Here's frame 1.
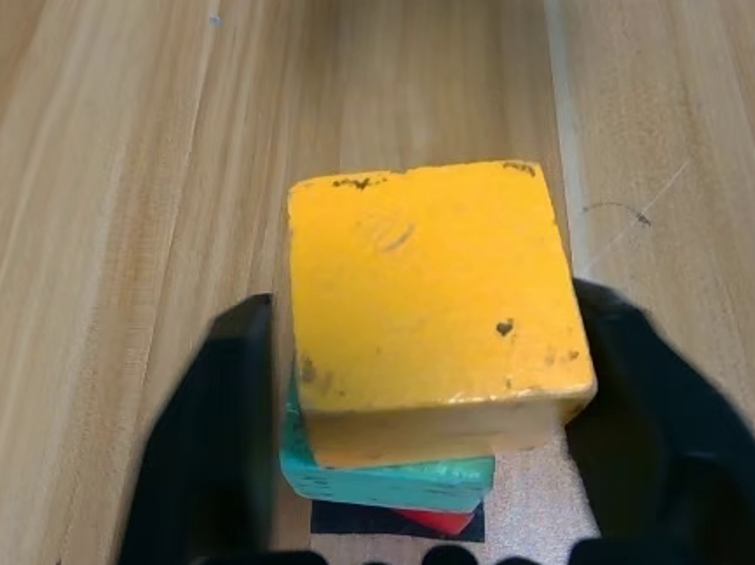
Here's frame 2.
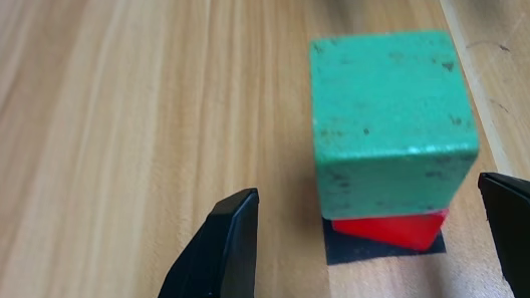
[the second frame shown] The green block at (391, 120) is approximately 4.1 centimeters in width.
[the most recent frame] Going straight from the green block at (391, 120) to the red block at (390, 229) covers 5.9 centimeters.
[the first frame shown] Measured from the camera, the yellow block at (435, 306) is 10.1 centimeters away.
